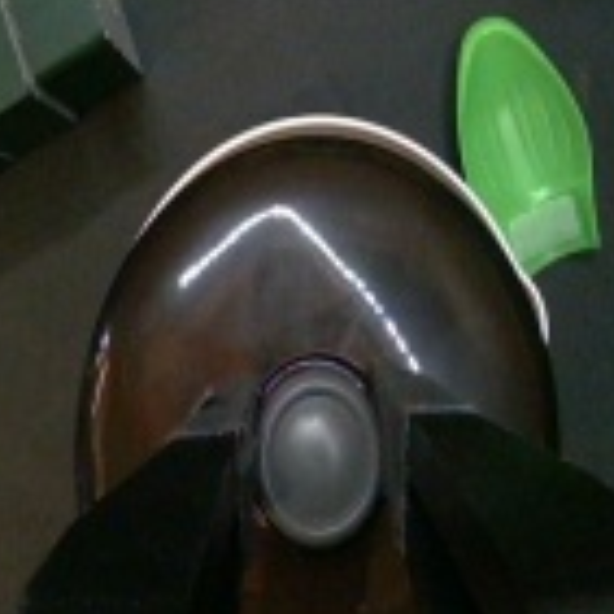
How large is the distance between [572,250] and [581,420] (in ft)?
0.128

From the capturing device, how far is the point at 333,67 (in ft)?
0.685

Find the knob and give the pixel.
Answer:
[315, 446]

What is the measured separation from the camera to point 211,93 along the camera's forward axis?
20.9cm

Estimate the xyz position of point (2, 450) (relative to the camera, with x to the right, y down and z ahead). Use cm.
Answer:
(-9.6, 3.4, 21.1)

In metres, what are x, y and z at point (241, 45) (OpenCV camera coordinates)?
(-0.020, -0.060, 0.209)

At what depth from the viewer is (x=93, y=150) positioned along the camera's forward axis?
0.210 m

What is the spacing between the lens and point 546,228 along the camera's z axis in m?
0.209

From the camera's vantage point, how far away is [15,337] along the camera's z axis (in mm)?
211

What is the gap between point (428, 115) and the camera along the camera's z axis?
8.24 inches

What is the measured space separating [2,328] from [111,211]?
1.75 inches

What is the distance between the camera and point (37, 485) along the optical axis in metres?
0.212

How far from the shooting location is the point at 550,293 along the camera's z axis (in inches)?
8.36

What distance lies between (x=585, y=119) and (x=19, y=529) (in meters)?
0.200

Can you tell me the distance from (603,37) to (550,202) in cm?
4.0
